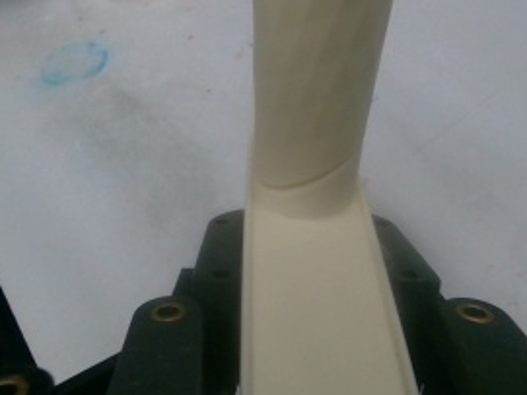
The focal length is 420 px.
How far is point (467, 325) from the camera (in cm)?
6.8
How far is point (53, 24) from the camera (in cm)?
32.9
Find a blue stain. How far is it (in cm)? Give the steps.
Location: (76, 63)
Edges: (41, 70), (108, 55)
Size in the image = sqrt((108 - 41)^2 + (70 - 55)^2) = 69 px
Physical size: about 4.9 cm
Distance from the camera = focal length * physical size / size in the image = 420 * 4.9 / 69 = 29.8 cm
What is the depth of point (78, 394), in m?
0.065
